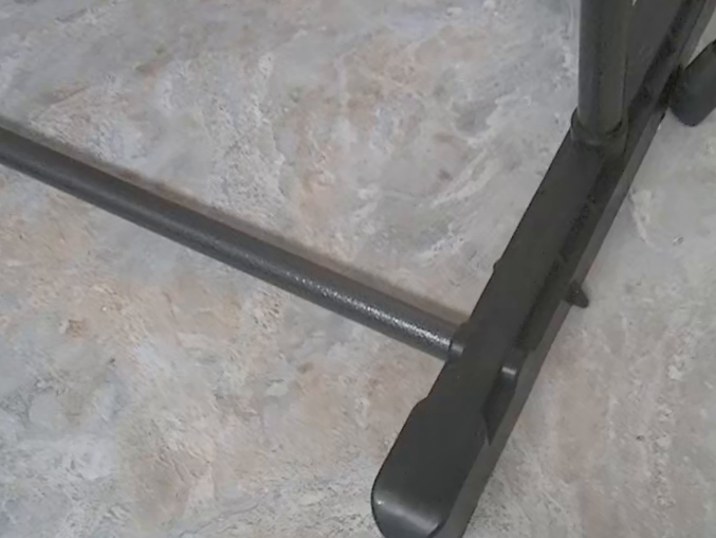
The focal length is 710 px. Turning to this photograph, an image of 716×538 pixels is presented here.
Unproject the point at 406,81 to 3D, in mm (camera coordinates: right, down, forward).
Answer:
(25, -73, 341)

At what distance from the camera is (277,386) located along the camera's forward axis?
276mm

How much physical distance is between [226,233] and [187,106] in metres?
0.07

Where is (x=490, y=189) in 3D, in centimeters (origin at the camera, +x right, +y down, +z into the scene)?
(5.6, -2.8, 30.1)

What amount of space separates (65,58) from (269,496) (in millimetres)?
232

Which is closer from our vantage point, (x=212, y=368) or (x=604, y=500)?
(x=604, y=500)

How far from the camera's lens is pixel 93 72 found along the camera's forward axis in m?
0.38

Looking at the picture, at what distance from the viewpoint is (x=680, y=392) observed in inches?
9.34

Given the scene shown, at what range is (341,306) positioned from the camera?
0.28 meters

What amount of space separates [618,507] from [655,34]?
0.572 feet

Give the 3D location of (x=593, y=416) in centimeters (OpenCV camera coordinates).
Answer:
(8.4, 4.9, 24.0)

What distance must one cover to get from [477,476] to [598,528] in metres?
0.04

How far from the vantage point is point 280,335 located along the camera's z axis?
0.29 meters

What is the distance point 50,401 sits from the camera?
29.5 centimetres

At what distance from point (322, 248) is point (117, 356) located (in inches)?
3.44

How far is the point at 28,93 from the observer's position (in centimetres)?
38.4

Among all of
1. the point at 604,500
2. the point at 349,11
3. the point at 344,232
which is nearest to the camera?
the point at 604,500

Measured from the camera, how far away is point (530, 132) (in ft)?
1.02

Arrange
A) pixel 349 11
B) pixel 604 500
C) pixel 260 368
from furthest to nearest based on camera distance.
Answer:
1. pixel 349 11
2. pixel 260 368
3. pixel 604 500

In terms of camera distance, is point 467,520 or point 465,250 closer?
point 467,520

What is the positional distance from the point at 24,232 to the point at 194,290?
8.2cm

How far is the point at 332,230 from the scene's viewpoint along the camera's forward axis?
30.8 cm
